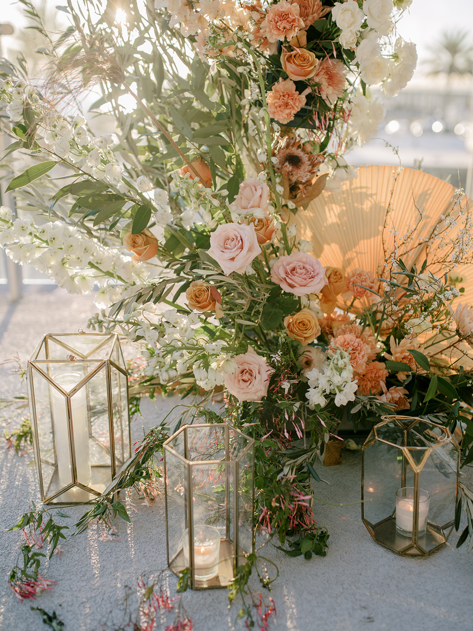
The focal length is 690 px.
Q: Looking at this photo, what's the depth of the brass lantern frame near (x=68, y=395) (cm)? Roughly is fine.
A: 88 cm
Q: How far off is the lit votive candle near (x=203, y=551) from the brass lantern frame near (x=68, y=395) (cm)? Roughly is fine.
A: 26 cm
Q: Give me the depth of the gold geometric lantern near (x=77, y=414). Use cm. Roughly is fine.
A: 91 cm
Q: Which of the lit votive candle near (x=203, y=551) and the white pillar candle near (x=76, y=429) is at the front, depth-wise?
A: the lit votive candle
Q: Depth reading at the spot at pixel (x=200, y=69) (cm)? Roughly is fine.
A: 99 cm
Q: Looking at this photo, what's the depth of the spot at pixel (x=272, y=406) (cm)? Roughly is fine.
A: 92 cm
Q: In this photo, does the spot at pixel (x=153, y=507) lie less than 200 cm from the point the shot was taken from?
A: yep
